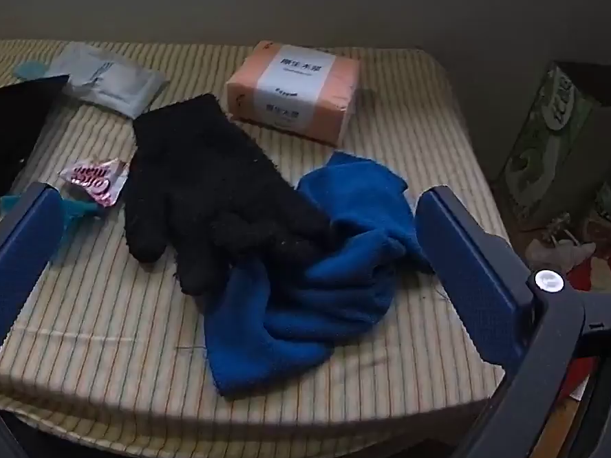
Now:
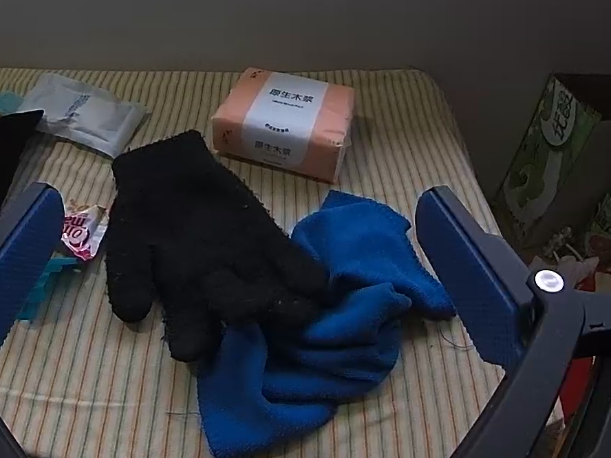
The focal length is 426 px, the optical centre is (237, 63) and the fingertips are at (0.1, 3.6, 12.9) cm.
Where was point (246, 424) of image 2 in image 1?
[248, 358]
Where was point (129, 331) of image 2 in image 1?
[143, 271]
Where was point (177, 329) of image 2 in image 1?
[187, 265]
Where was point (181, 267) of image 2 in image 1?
[193, 210]
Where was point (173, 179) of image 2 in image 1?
[188, 137]
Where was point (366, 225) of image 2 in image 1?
[365, 181]
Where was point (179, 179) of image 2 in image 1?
[194, 136]
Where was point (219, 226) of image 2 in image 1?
[229, 177]
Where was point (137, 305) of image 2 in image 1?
[152, 247]
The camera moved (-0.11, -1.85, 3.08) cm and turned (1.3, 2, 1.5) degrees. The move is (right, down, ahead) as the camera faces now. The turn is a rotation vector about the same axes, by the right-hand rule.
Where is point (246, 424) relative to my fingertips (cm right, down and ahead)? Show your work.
In image 1: (248, 358)
Lens distortion: too large to triangulate
Depth: about 15.8 cm
Right of the camera: about 0.5 cm
Down from the camera: about 18.4 cm
From the fingertips = (right, down, depth) - fingertips = (0.5, 18.4, 15.8) - (0.1, 3.6, 12.9) = (0.4, 14.8, 2.9) cm
Between the fingers? no
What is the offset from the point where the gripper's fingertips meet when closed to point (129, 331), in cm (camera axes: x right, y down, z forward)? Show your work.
In image 1: (143, 271)
Lens distortion: too large to triangulate
Depth: about 22.1 cm
Right of the camera: about -6.7 cm
Down from the camera: about 16.7 cm
From the fingertips = (right, down, depth) - fingertips = (-6.7, 16.7, 22.1) - (0.1, 3.6, 12.9) = (-6.8, 13.1, 9.2) cm
Between the fingers? no
